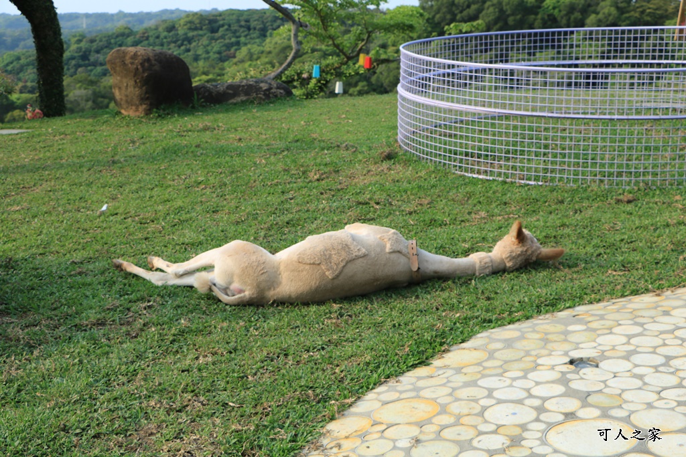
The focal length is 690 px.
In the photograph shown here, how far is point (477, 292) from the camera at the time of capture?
174 inches

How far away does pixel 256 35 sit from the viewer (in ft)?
98.2

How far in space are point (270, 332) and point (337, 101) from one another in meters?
9.42

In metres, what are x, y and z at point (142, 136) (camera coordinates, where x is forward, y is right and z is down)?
(9.77, -2.83, -1.29)

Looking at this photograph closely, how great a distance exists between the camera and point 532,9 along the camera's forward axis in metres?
21.1

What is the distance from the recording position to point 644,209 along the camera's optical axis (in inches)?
235

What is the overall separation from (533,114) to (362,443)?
4.71m

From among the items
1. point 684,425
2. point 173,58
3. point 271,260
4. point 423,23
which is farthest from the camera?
point 423,23

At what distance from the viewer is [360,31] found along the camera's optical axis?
17922 mm

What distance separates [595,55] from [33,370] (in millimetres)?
11182

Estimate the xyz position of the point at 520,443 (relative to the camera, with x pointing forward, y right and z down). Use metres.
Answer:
(2.67, 0.68, 0.83)

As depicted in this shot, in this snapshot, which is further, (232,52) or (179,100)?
(232,52)

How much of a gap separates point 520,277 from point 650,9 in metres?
17.6

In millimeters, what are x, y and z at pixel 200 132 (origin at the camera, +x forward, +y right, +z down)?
(10031, -2058, -1395)

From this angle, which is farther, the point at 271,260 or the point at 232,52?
the point at 232,52

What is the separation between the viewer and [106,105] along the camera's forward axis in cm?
1880

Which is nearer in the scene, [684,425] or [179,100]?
[684,425]

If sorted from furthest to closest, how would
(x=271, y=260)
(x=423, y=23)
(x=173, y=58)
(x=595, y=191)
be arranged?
(x=423, y=23) > (x=173, y=58) > (x=595, y=191) > (x=271, y=260)

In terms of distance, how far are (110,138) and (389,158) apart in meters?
4.28

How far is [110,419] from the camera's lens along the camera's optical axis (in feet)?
10.1

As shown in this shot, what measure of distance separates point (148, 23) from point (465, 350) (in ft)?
115

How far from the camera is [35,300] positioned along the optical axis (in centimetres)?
448

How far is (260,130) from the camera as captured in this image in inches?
394
